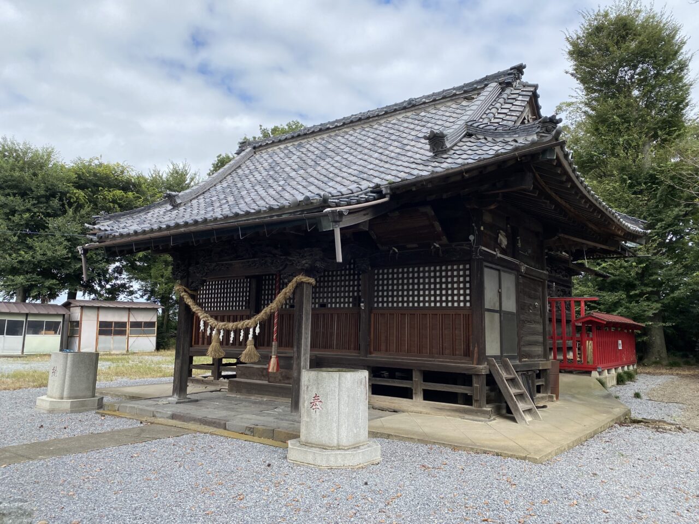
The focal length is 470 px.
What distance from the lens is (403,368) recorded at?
7.93 meters

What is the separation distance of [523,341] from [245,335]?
5674mm

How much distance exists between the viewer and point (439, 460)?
16.7ft

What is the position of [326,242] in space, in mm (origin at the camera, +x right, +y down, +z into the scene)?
(-335, -295, 6875)

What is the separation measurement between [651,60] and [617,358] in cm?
1363

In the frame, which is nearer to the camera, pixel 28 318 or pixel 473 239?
pixel 473 239

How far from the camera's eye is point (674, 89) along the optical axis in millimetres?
19922

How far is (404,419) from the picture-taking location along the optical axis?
275 inches

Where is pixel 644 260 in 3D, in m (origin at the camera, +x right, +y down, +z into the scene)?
(11.70, -0.05, 18.44)

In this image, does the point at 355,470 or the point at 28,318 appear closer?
the point at 355,470

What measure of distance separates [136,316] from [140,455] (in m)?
25.1

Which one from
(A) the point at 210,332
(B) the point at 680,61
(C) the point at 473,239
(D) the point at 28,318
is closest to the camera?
(C) the point at 473,239

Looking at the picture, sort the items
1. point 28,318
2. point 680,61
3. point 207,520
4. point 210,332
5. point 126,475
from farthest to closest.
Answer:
point 28,318 > point 680,61 > point 210,332 > point 126,475 > point 207,520

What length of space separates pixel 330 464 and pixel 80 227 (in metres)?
29.2

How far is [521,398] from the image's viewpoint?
7.45m

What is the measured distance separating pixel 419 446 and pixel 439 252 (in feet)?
10.1

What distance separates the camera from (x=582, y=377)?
40.1ft

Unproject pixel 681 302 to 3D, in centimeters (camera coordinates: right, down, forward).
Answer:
(1391, 168, 1947)

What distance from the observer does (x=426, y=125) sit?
9.33 m

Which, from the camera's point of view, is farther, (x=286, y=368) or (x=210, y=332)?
(x=210, y=332)

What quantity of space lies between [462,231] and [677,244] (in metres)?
15.5

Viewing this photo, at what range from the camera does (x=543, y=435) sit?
6.18m

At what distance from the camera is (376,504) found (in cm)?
382
